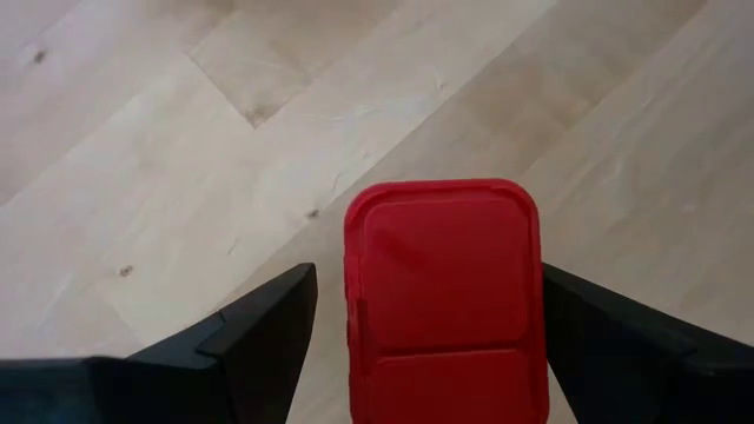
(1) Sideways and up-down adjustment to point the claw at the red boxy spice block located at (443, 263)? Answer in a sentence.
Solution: To face the red boxy spice block head-on, the hand should translate 0.2 inches to the right and 0.6 inches up.
